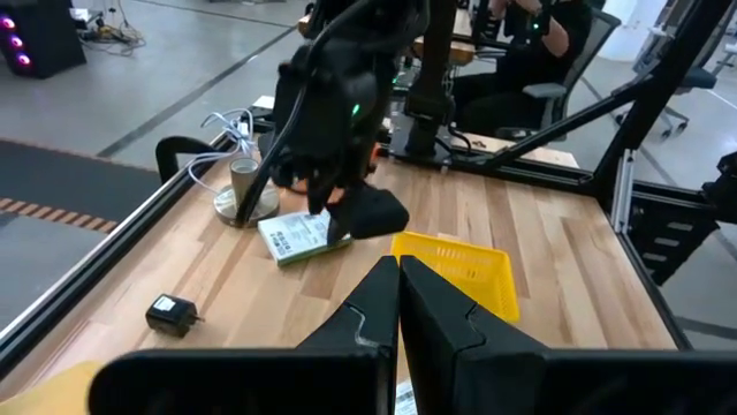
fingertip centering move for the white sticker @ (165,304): 23.6 centimeters to the left, 17.9 centimeters down.
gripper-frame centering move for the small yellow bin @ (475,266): 13.3 centimeters to the right, 19.5 centimeters down.
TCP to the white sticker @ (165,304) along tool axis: 24.8 centimeters.
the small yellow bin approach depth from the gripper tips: 36.6 centimeters.
